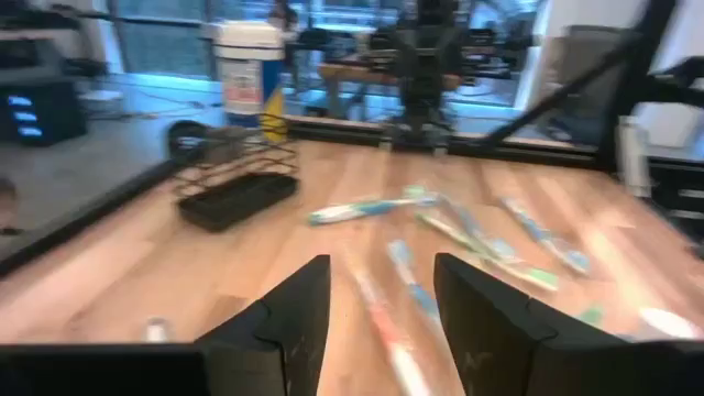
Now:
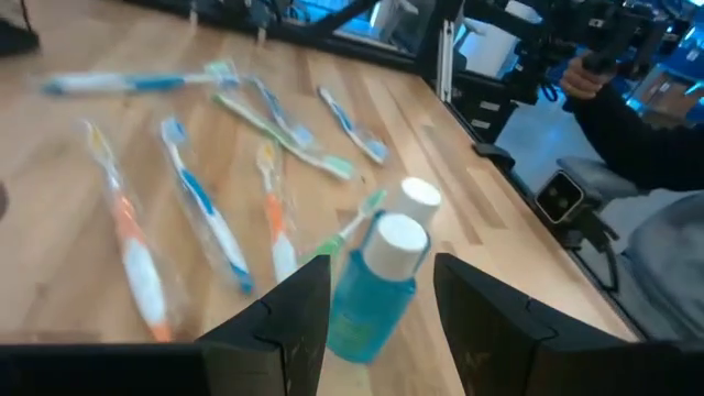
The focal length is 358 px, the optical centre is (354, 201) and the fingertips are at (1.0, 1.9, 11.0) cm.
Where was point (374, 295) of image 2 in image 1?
out of view
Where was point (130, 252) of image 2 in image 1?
[395, 351]
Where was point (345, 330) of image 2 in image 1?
out of view
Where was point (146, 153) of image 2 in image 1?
[382, 269]
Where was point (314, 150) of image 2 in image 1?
[516, 262]
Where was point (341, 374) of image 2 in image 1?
out of view
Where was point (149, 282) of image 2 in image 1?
[414, 377]
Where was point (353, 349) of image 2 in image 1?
out of view
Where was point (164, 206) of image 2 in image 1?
[406, 313]
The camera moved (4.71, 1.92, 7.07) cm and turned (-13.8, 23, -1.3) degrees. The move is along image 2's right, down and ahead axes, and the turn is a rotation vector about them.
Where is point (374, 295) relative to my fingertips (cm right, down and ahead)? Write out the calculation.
Same point in image 1: out of view, so can't triangulate
Depth by eye ~ 16.1 cm
Right of the camera = (x - centre x) * depth / focal length = (374 - 354) * 16.1 / 358 = 0.9 cm
Down from the camera = (y - centre y) * depth / focal length = (295 - 201) * 16.1 / 358 = 4.2 cm
From the fingertips = (right, down, depth) - fingertips = (0.9, 4.2, 16.1) - (1.0, 1.9, 11.0) = (-0.1, 2.3, 5.1) cm
Between the fingers? no
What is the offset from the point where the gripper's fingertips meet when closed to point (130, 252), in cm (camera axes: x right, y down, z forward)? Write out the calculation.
Same point in image 1: (395, 351)
Lens distortion: small
With the camera's turn undone = (395, 351) rotated by (13.8, -23, 1.3) degrees = (247, 259)
Shift in x = 247 - 130 = 117 px
Pixels from centre = 247 - 354 = -107 px
Depth = (focal length * move right - pixels from centre * move ahead) / shift = (358 * 4.71 - (-107) * 7.07) / 117 = (1686.18 - (-756.49)) / 117 = 2442.67 / 117 = 20.9 cm
Right of the camera = (x - centre x) * depth / focal length = (130 - 354) * 20.9 / 358 = -13.1 cm
Down from the camera = (y - centre y) * depth / focal length = (252 - 201) * 20.9 / 358 = 3.0 cm
From the fingertips = (right, down, depth) - fingertips = (-13.1, 3.0, 20.9) - (1.0, 1.9, 11.0) = (-14.1, 1.1, 9.9) cm
Between the fingers? no
